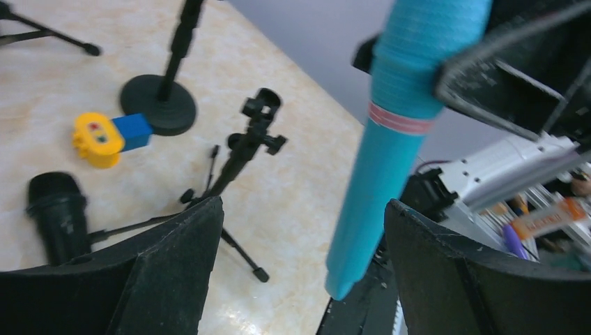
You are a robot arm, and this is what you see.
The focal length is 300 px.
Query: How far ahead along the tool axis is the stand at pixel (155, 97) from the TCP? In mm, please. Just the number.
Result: 282
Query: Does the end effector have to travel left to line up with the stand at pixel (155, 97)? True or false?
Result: true
